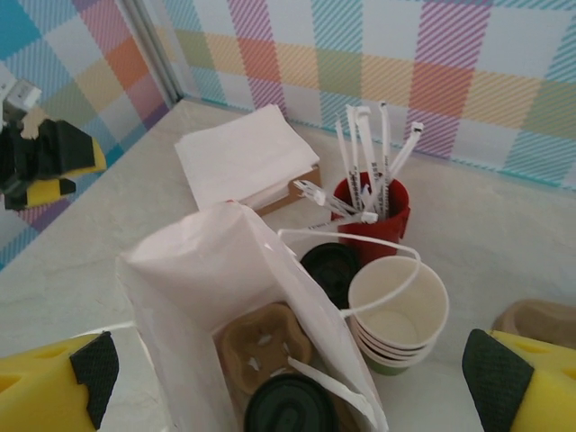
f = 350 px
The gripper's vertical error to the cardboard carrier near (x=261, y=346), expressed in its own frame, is 301 mm down.
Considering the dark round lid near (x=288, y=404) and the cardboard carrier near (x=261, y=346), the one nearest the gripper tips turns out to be the dark round lid.
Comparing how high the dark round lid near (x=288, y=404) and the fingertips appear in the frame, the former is lower.
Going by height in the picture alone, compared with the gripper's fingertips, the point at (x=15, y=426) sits lower.
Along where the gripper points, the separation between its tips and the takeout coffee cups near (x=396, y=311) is 256 mm.
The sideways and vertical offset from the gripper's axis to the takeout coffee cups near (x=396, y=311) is 130 mm to the right and 211 mm down.
